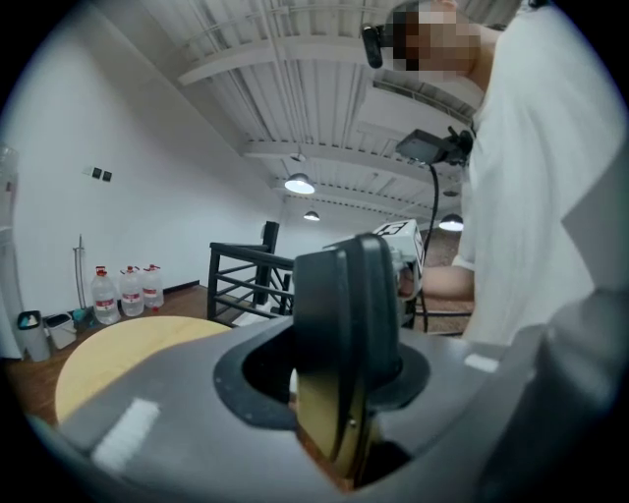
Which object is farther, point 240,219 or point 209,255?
point 240,219

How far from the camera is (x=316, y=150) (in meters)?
2.487

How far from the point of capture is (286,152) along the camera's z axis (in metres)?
2.511

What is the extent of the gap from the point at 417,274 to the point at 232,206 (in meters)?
3.379

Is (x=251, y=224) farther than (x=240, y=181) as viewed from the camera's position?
Yes

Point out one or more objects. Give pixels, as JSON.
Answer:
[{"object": "table", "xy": [118, 353]}]

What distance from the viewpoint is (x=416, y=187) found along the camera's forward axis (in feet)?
10.781

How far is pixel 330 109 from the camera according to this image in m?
1.629

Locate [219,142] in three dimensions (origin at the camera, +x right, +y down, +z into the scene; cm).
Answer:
(-161.7, -172.3, 190.9)

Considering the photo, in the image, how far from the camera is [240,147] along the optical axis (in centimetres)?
241.8

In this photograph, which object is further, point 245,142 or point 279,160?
point 279,160

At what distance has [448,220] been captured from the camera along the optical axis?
2.174m

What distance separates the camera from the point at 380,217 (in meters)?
5.976

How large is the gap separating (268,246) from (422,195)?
427.1 cm

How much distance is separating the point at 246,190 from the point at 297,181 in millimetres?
1721

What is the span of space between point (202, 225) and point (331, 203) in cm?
486.9

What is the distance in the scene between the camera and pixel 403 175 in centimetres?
242.0

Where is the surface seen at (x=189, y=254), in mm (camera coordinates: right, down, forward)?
(-2013, 138, 1915)
